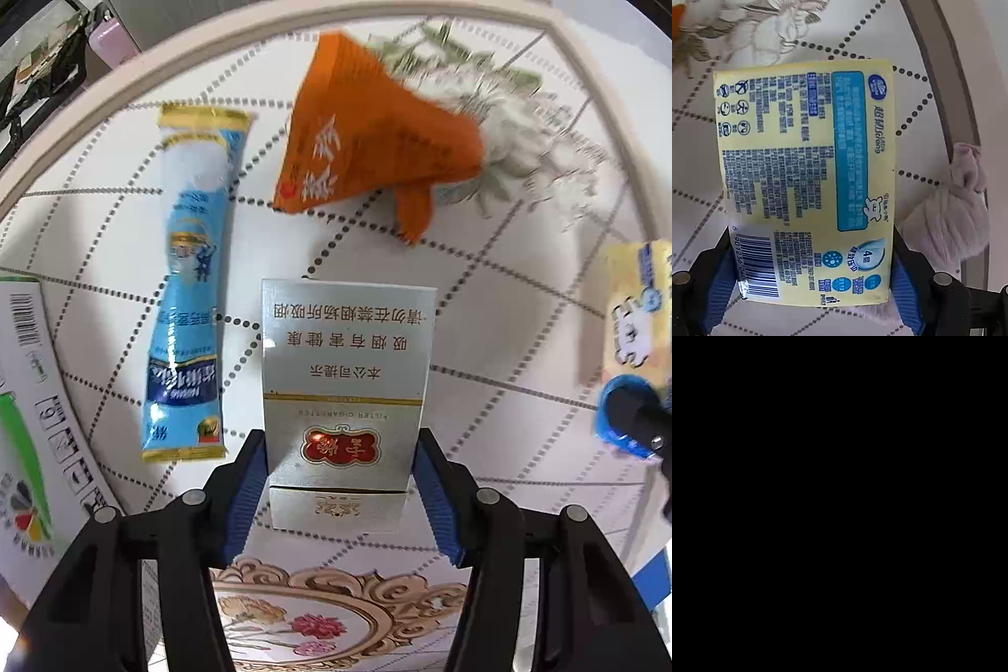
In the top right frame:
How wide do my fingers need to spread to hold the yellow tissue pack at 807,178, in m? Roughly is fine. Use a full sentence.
Width-wise, the yellow tissue pack at 807,178 comes in at 0.06 m.
